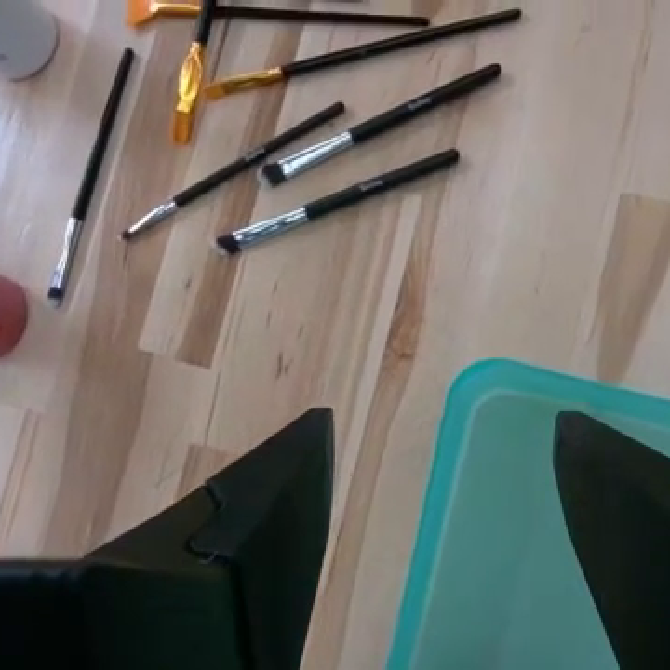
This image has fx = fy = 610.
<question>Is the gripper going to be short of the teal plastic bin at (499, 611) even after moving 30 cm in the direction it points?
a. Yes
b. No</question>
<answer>b</answer>
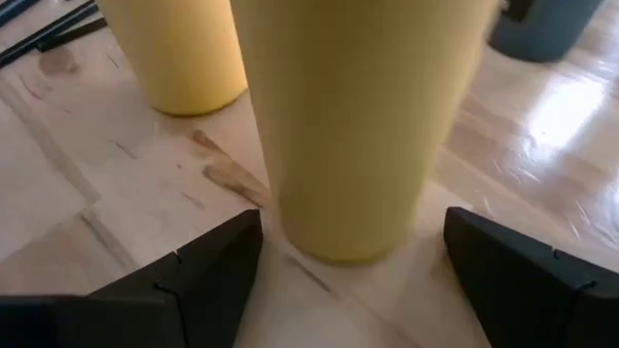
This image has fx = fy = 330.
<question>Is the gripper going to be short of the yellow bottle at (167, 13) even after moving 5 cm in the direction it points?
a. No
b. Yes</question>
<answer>a</answer>
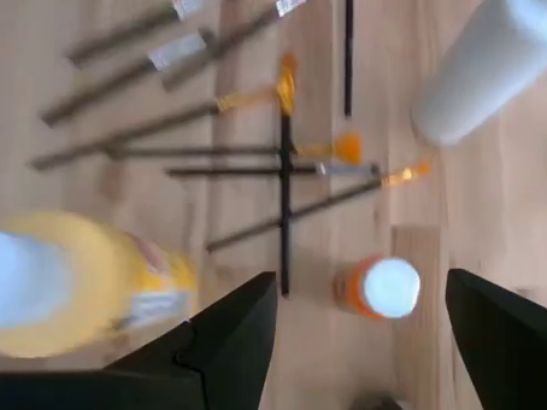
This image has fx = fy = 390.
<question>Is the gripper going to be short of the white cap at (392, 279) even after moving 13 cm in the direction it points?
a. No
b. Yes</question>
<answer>a</answer>
